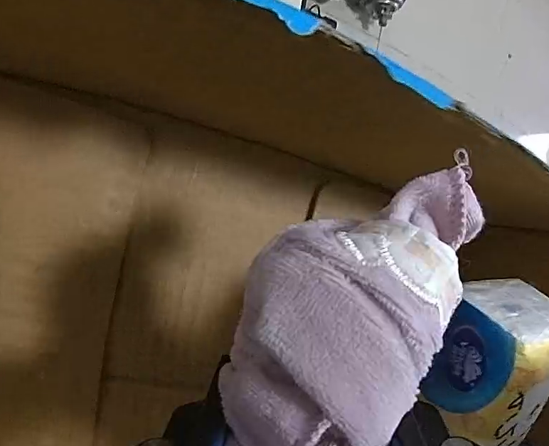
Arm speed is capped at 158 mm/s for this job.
- I want to know how far the spot at x=457, y=21 is from the camera. No need to be exact. Tell me briefly.
- Somewhere near 58 inches.
- What is the depth value of the crumpled lilac terry towel near x=341, y=338? No need to be exact. Answer in a sentence.
- Its depth is about 3 inches.
- Let me know whether the spot at x=392, y=246 is farther from the camera than 2 inches.
- Yes.
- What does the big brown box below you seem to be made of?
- Cardboard
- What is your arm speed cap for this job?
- 158 mm/s
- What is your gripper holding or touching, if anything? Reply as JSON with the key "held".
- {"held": "lilac terry towel"}
- Find out if the spot at x=475, y=18 is farther than 20 inches from the camera
- Yes.
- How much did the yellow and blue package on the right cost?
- Can't tell from the photo
